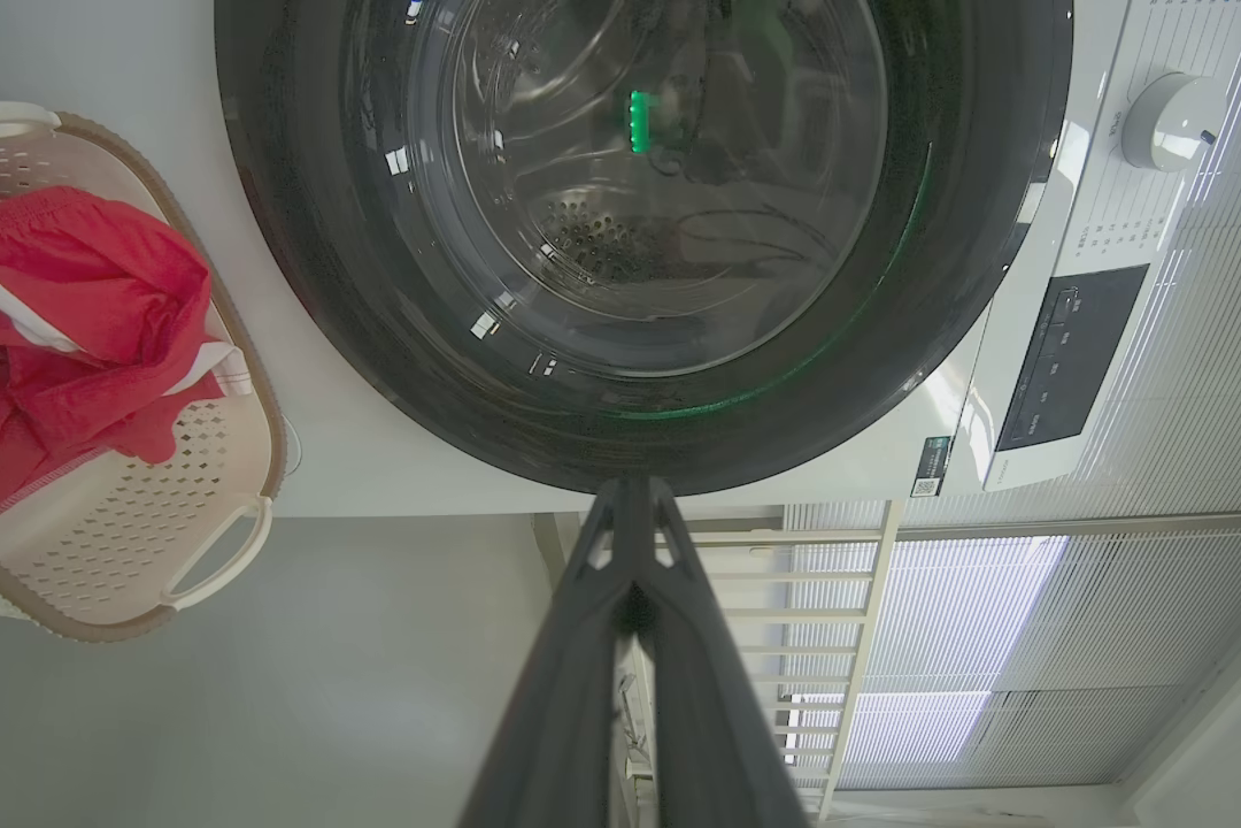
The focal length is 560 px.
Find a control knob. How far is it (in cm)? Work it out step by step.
Pixel: (1166, 116)
Edges: (1164, 172), (1182, 72)
Span in pixels = √((1182 - 1164)² + (172 - 72)²) = 102 px
Real span ≈ 5.6 cm
Depth = focal length · real span / span in pixels = 560 · 5.6 / 102 = 30.7 cm
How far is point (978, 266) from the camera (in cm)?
32.8
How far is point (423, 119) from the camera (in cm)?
36.2
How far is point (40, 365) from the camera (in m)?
0.31
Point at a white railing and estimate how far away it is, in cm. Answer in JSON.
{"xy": [801, 616], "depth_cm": 176.6}
